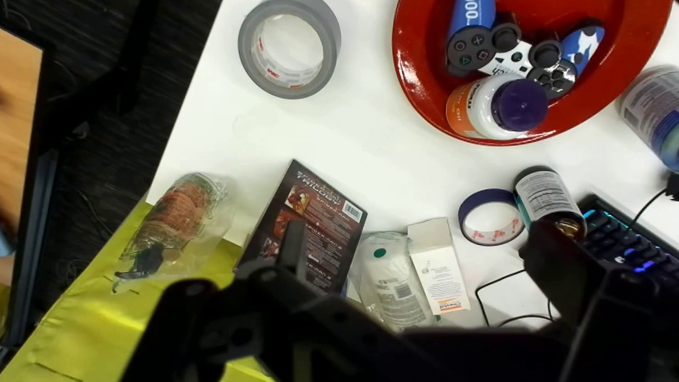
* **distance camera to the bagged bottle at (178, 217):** 0.515 m
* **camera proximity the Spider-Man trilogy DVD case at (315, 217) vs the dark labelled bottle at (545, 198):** the dark labelled bottle
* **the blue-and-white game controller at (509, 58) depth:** 0.393 m
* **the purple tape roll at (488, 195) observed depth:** 0.548 m
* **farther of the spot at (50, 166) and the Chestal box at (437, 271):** the spot at (50, 166)
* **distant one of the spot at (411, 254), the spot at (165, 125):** the spot at (165, 125)
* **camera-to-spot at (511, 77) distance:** 0.366 m
